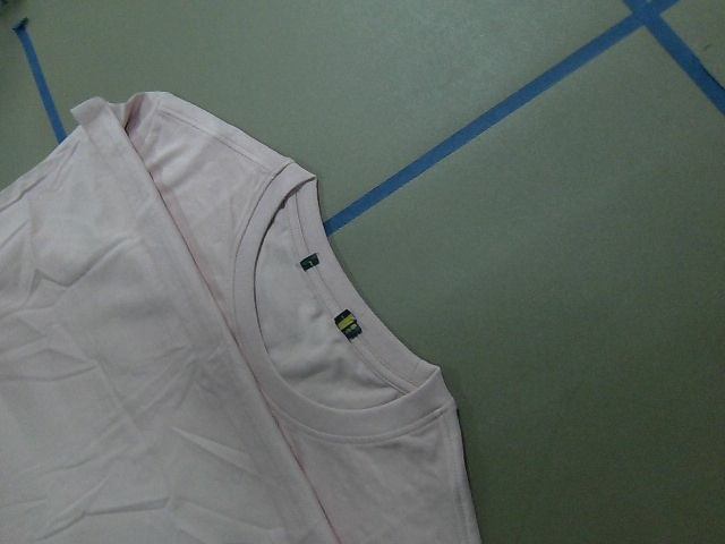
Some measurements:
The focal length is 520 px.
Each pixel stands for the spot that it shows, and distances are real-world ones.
Give an estimate of the distance between pixel <20, 102> and pixel <52, 461>. Answer: 32 centimeters
Depth to pixel <179, 102>, please. Answer: 41 centimeters
From the viewpoint of this shot, is pixel <20, 102> under 20 centimeters away? Answer: no
What's the distance to pixel <602, 515> from the camera position? Answer: 27 centimeters
